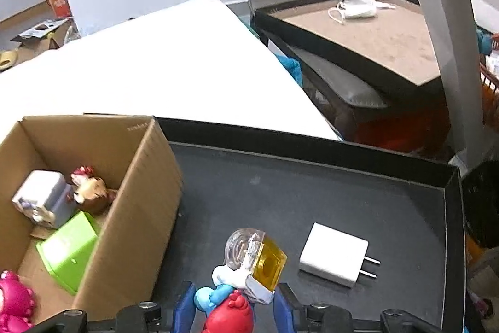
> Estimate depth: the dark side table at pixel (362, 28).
57.0 cm
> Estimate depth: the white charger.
25.5 cm
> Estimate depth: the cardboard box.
23.4 cm
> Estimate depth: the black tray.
31.1 cm
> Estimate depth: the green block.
24.2 cm
